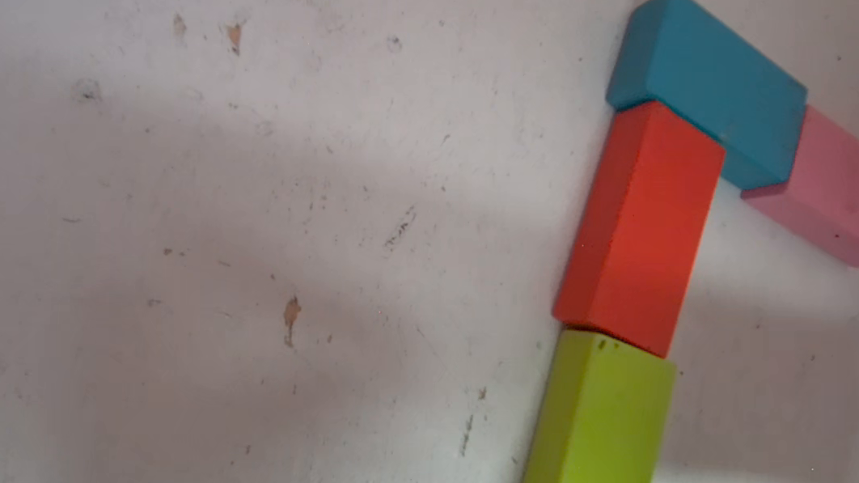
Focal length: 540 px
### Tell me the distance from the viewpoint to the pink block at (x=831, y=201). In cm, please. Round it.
The depth is 17 cm.

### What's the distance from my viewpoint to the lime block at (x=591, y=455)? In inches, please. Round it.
Its depth is about 5 in.

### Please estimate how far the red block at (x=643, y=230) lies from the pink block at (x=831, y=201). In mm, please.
~75 mm

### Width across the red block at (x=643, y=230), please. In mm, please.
That'd be about 32 mm.

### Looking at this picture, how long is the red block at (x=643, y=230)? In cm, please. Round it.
around 6 cm

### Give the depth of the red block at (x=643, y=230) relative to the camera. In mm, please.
144 mm, roughly.

